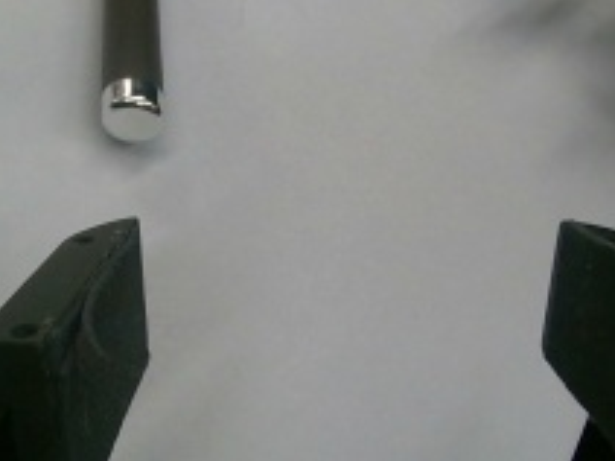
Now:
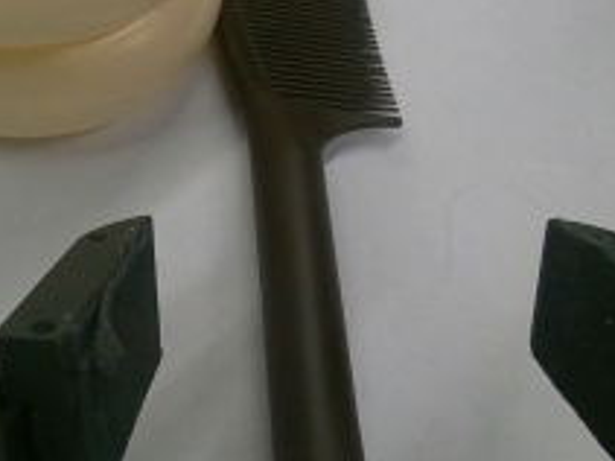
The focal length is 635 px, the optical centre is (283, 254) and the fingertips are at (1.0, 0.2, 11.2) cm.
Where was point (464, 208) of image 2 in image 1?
[254, 0]
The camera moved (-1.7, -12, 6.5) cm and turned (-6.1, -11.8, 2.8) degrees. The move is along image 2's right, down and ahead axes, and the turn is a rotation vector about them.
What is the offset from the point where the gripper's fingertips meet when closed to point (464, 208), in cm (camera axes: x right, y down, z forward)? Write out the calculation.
Match in image 1: (254, 0)
Lens distortion: small
Without the rotation = (254, 0) rotated by (6.1, 11.8, -2.8) degrees = (373, -87)
Shift in y = -87 − 208 = -295 px
Pixels from centre = -87 − 254 = -341 px
Depth = (focal length × move down − pixels from centre × move ahead) / shift = (635 × (-12) − (-341) × 6.5) / (-295) = (-7620 − (-2216.5)) / (-295) = -5403.5 / (-295) = 18.3 cm
Right of the camera = (x − centre x) × depth / focal length = (464 − 283) × 18.3 / 635 = 5.2 cm
Down from the camera = (y − centre y) × depth / focal length = (208 − 254) × 18.3 / 635 = -1.3 cm
From the fingertips = (right, down, depth) − fingertips = (5.2, -1.3, 18.3) − (1.0, 0.2, 11.2) = (4.2, -1.5, 7.1) cm
Would the fingertips close on that exact spot? no
